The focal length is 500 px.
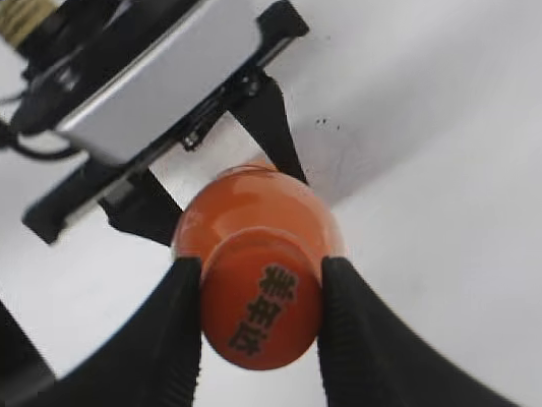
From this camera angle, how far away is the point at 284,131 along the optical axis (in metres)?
0.25

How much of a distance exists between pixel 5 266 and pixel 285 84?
0.24 m

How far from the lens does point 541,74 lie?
353 millimetres

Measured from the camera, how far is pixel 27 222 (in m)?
0.24

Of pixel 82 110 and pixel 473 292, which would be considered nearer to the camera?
pixel 82 110

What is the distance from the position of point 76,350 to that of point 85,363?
329 mm

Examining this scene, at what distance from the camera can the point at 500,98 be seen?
1.166 ft

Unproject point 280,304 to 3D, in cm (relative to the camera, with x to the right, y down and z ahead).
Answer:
(0.2, 2.2, 11.0)

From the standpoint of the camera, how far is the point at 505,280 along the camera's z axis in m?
0.37

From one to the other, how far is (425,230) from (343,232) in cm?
6.0

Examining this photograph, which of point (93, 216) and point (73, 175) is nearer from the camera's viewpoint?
point (73, 175)

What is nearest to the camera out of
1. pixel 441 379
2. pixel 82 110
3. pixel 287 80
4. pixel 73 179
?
pixel 441 379

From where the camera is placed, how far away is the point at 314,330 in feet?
0.37

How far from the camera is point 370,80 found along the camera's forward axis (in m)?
0.35

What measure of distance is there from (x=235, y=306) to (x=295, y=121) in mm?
262

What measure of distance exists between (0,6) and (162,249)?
0.21 metres

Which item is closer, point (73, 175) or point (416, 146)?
point (73, 175)

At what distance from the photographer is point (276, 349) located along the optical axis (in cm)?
11.1

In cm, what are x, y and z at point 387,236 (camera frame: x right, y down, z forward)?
(8.6, 2.4, 36.7)

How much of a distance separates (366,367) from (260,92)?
18.3 centimetres

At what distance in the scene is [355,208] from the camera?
1.195ft

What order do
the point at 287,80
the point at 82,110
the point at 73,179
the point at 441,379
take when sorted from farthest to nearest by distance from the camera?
the point at 287,80, the point at 73,179, the point at 82,110, the point at 441,379

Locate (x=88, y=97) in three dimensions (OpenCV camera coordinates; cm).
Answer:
(-5.4, -3.2, 14.8)
